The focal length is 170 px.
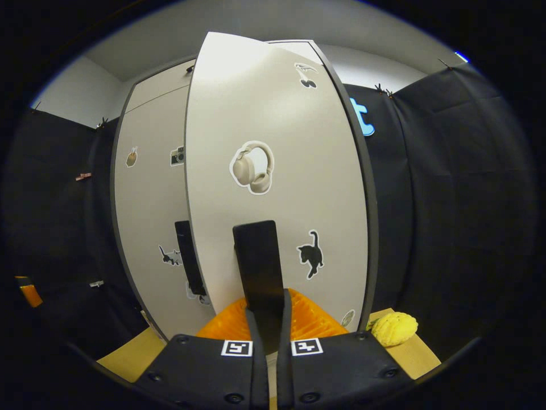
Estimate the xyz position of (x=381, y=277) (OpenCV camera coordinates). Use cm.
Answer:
(53.1, 37.8, 62.8)

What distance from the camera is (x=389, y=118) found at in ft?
2.00

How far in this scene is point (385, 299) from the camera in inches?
24.04

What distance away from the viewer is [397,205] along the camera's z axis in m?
0.63

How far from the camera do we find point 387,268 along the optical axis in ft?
2.06

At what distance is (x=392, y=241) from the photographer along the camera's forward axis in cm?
62.9

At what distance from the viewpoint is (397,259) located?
616mm

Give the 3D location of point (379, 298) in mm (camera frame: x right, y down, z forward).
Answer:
(563, 529, 622)

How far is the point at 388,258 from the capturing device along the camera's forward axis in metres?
0.63

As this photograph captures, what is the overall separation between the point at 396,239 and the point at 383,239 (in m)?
0.08

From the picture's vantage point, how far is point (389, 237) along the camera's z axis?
63.2cm

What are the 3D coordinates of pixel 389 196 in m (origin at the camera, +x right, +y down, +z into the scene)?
(0.525, -0.058, 0.634)

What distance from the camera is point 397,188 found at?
2.055 ft
